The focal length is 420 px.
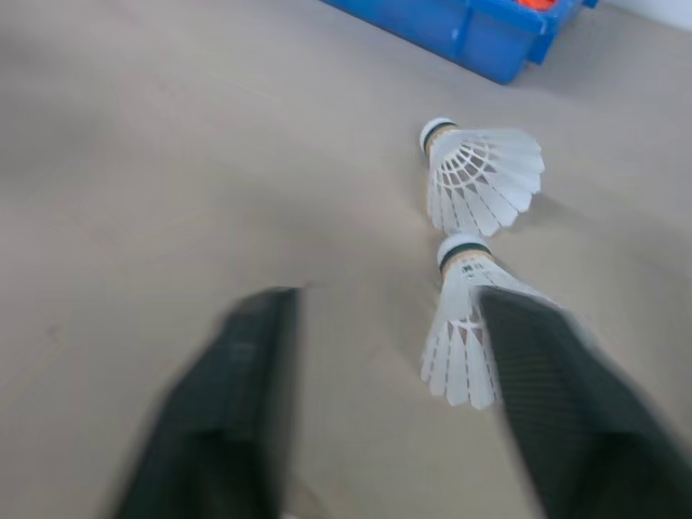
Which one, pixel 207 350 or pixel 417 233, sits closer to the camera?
pixel 207 350

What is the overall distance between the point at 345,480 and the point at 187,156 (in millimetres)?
194

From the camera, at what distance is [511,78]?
13.18 inches

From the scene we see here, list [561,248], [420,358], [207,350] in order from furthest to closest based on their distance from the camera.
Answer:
[561,248]
[420,358]
[207,350]

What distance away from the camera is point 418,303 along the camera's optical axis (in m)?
0.208

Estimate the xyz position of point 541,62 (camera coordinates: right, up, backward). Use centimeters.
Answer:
(15.5, 16.0, -34.2)

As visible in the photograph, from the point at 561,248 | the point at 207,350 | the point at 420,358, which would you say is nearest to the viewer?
the point at 207,350

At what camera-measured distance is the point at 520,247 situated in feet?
0.775

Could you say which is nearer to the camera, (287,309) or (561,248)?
(287,309)

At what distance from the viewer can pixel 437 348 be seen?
0.626 ft

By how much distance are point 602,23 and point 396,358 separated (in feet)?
1.469

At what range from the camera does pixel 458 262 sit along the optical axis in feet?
0.668

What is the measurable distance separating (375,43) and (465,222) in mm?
205

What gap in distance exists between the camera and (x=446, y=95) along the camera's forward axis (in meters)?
0.321

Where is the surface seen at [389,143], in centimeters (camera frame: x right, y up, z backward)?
(2.6, 7.6, -27.8)

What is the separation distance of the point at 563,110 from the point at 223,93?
254 mm

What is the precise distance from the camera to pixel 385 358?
18.8 centimetres

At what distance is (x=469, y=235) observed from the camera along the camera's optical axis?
0.225 m

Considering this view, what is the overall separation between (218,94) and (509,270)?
21.9 cm

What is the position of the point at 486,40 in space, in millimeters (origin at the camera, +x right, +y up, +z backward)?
(104, 168, -324)

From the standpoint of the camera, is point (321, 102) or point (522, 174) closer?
point (522, 174)

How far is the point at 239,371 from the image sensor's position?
0.211 feet

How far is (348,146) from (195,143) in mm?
94
